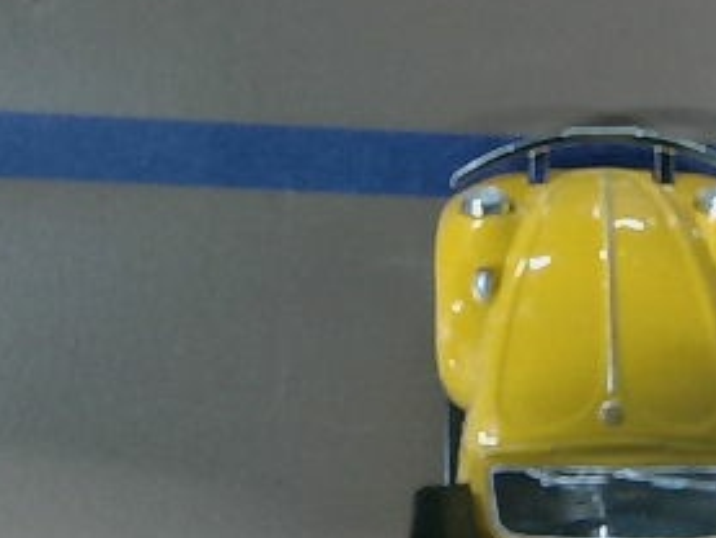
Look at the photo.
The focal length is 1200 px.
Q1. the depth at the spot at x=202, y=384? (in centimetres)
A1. 19.3 cm.

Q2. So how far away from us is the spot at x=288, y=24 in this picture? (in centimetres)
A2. 18.5 cm.

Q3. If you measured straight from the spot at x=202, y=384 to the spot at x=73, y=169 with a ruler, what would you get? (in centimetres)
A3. 3.9 cm.

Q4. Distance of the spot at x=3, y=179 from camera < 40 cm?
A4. Yes.

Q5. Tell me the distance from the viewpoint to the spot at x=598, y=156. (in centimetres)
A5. 18.0 cm.

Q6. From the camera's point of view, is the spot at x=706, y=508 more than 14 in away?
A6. No.

